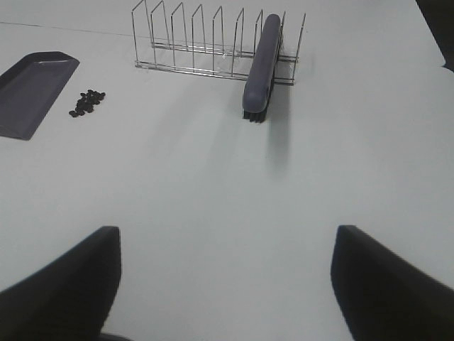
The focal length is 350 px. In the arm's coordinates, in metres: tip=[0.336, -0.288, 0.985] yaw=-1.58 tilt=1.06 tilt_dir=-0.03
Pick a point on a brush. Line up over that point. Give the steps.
Brush: pixel (262, 68)
Where the gripper would land: below the image
Offset right in the image ~ 0.057 m
Offset up in the image ~ 0.319 m
Image right, in the arm's axes = (cos(yaw), sin(yaw)) = (cos(-1.58), sin(-1.58)) = (-0.009, -1.000)
Image up, in the arm's axes = (-sin(yaw), cos(yaw)) = (1.000, -0.009)
Move = offset right * image right + offset up * image up = 0.057 * (-0.009, -1.000) + 0.319 * (1.000, -0.009) = (0.318, -0.060) m
Target = tip + move = (0.336, -0.288) + (0.318, -0.060) = (0.654, -0.348) m
Distance to move = sqrt(0.318**2 + (-0.060)**2) = 0.324 m
Lined up to begin with (within 0.02 m)? 0.324 >= 0.02, so no
